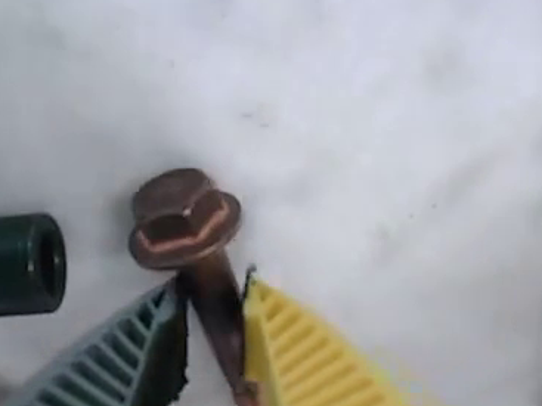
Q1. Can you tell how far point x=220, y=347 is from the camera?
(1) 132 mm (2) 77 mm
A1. 1

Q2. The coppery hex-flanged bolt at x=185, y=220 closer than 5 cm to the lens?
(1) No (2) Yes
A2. 1

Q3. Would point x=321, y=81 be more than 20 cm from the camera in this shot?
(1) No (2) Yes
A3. 1

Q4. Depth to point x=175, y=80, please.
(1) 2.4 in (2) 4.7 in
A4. 2

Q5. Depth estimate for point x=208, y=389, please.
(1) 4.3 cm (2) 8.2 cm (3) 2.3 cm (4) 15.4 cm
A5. 4

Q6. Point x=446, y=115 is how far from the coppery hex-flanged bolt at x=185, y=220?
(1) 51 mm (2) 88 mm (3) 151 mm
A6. 1

